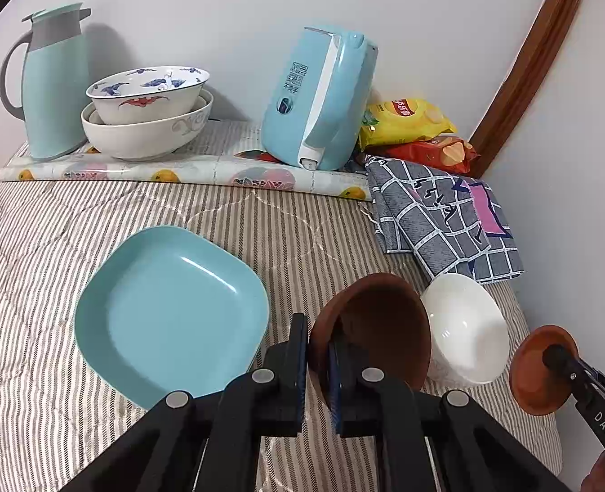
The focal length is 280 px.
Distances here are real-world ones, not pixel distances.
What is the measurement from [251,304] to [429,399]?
0.17 meters

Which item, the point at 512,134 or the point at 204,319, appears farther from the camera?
the point at 512,134

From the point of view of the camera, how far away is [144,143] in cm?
27.0

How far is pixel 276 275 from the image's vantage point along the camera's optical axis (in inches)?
10.85

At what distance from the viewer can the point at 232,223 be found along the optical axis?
30.2 cm

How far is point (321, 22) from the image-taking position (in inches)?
13.42

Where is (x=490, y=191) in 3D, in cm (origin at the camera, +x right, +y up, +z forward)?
(34.1, 10.1, 41.4)

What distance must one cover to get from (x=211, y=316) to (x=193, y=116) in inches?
9.14

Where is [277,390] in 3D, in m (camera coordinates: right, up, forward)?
(-0.008, -0.043, 0.074)

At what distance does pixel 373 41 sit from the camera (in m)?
0.37

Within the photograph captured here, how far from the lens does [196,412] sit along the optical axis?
0.214 feet

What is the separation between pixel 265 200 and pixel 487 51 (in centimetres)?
55.4

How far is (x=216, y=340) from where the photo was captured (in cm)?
20.7

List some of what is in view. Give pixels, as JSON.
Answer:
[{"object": "striped bedding", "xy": [50, 389]}, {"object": "blue kettle", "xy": [319, 105]}, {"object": "teal jug", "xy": [50, 87]}]

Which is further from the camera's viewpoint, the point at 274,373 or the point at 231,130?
the point at 231,130

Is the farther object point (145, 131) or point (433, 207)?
point (433, 207)

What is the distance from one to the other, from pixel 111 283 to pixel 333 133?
0.27 m

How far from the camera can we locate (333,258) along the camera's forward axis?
31.0cm
